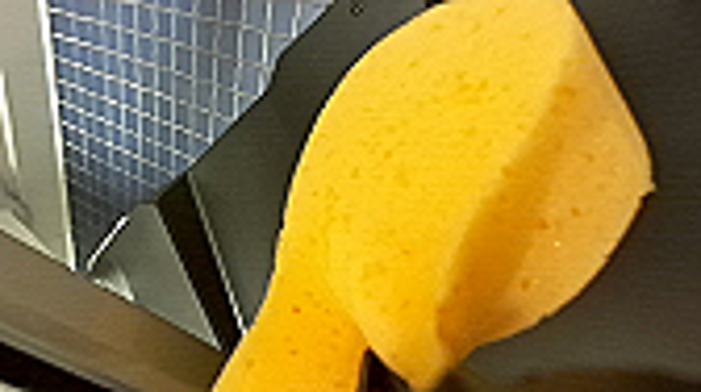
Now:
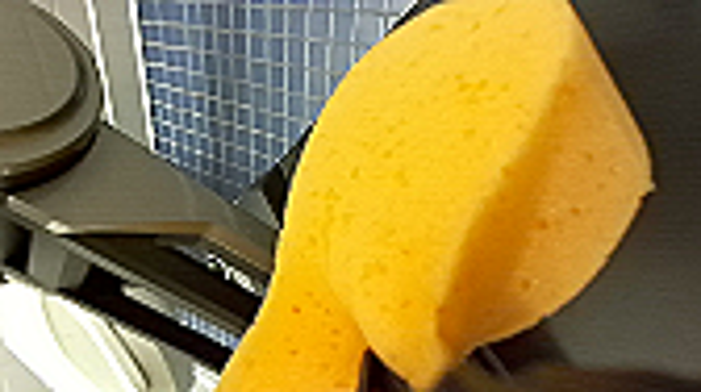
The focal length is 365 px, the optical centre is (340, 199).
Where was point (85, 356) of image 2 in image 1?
out of view
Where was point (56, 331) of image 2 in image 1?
out of view
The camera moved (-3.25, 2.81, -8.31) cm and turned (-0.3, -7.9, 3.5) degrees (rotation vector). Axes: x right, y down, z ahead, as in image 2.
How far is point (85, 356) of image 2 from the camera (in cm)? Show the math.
In image 1: out of view, so can't triangulate
Estimated depth ≈ 70.8 cm
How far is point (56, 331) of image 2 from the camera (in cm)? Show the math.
In image 1: out of view, so can't triangulate
Estimated depth ≈ 75.2 cm
